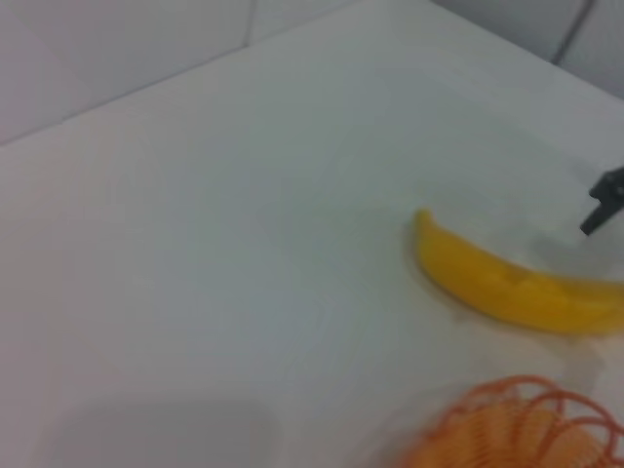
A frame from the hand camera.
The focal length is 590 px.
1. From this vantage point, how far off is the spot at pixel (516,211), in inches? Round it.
21
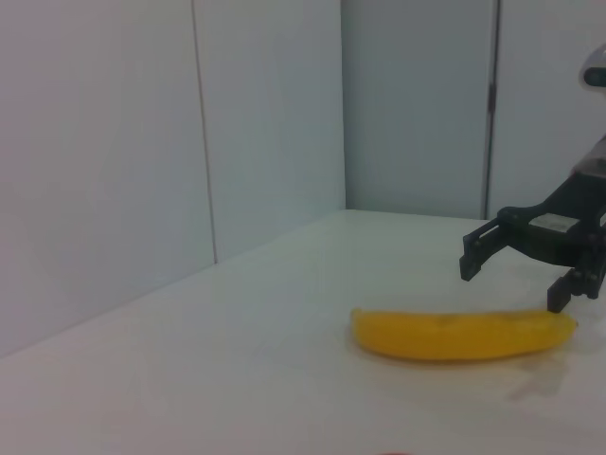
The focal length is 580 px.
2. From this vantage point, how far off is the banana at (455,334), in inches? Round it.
18
